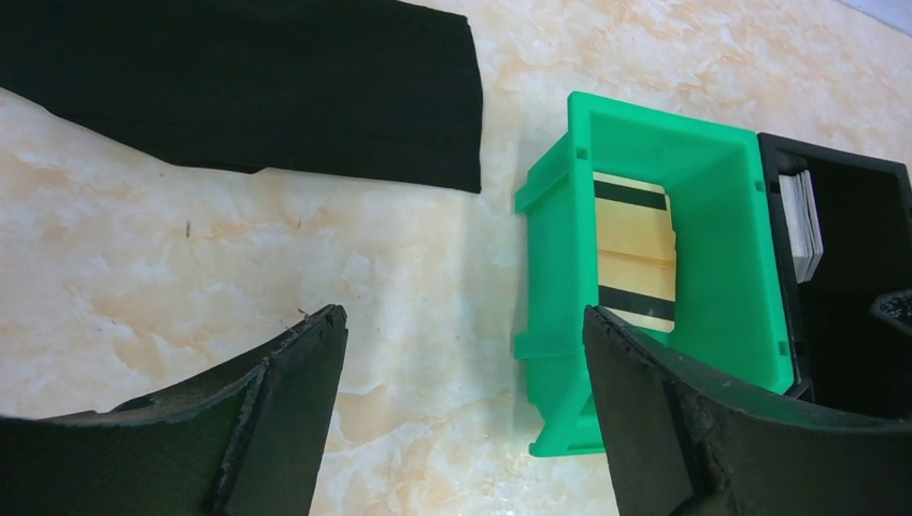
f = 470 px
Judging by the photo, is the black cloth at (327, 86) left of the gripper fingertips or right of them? Left
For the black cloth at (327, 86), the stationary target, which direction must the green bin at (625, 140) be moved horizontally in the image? Left
